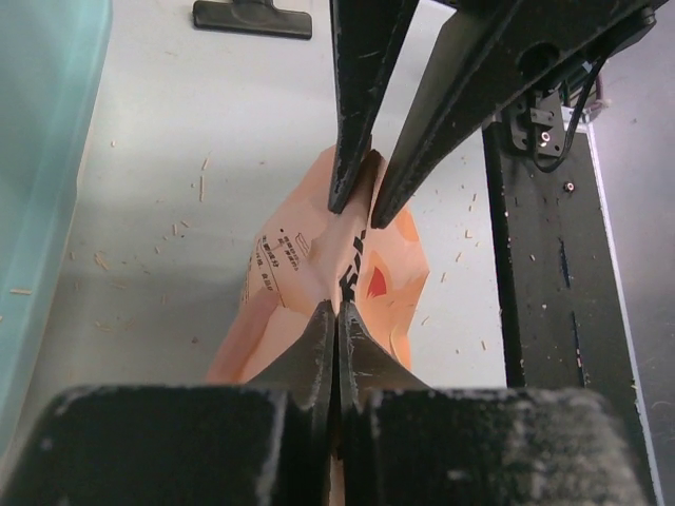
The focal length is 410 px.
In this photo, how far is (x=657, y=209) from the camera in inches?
17.54

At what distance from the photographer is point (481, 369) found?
338 millimetres

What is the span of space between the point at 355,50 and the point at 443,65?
2.7cm

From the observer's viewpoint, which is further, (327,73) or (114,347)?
(327,73)

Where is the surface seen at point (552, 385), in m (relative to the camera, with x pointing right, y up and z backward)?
(0.181, -0.111, -0.351)

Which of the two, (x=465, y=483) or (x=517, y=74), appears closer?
(x=465, y=483)

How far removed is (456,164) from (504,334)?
0.160 meters

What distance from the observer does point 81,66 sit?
20.9 cm

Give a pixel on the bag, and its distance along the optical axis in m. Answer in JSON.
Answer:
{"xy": [306, 248], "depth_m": 0.183}

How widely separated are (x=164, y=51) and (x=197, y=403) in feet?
1.203

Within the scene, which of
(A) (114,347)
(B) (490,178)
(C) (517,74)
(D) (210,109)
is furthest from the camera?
(B) (490,178)

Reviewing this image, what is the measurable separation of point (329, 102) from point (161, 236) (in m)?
0.183

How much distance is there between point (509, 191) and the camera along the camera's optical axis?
395 millimetres

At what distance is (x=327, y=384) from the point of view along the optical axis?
0.271 ft

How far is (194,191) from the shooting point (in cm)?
30.6

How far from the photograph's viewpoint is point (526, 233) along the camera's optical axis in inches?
15.22

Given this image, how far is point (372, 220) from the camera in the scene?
0.158 meters

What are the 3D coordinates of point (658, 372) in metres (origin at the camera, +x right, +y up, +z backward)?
(0.301, -0.110, -0.387)
